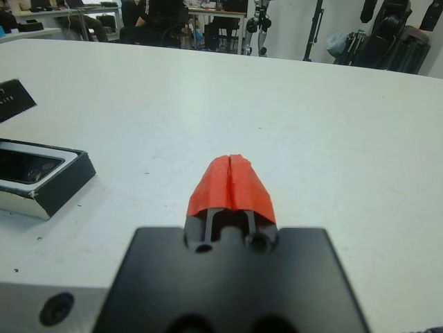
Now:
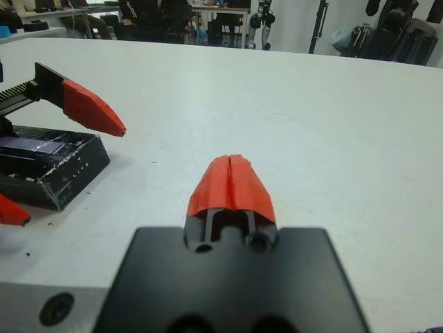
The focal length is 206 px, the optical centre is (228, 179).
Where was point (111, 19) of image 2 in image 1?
[107, 20]
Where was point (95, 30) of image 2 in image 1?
[91, 30]
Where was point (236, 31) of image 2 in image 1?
[233, 34]
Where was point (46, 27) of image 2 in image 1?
[41, 27]
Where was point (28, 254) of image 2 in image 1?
[15, 269]
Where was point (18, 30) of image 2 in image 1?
[12, 30]
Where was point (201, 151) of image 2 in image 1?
[195, 161]
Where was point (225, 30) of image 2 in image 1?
[222, 33]
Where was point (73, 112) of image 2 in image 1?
moved
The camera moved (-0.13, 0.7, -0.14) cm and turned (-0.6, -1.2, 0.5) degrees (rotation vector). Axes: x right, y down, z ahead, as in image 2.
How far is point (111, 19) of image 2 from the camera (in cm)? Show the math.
Match in image 1: (107, 20)
Lens distortion: small
With the camera's turn undone = (107, 20) rotated by (0.6, 1.2, -0.5) degrees = (110, 20)
Shift in x = 110 - 111 = -1 px, too small to triangulate
Depth by eye: about 262.9 cm
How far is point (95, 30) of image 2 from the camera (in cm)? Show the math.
Match in image 1: (91, 30)
Lens distortion: small
With the camera's turn undone = (91, 30) rotated by (0.6, 1.2, -0.5) degrees = (95, 30)
Shift in x = 95 - 95 = 0 px, too small to triangulate
Depth by eye: about 263.8 cm
